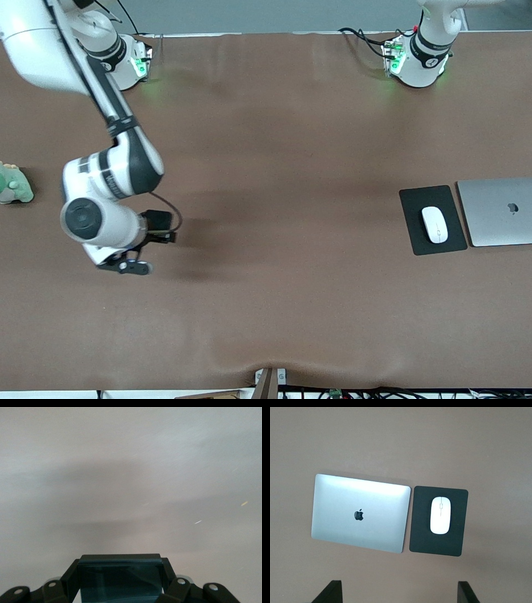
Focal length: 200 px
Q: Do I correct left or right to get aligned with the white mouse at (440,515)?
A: Right.
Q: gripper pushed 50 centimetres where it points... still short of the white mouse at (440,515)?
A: No.
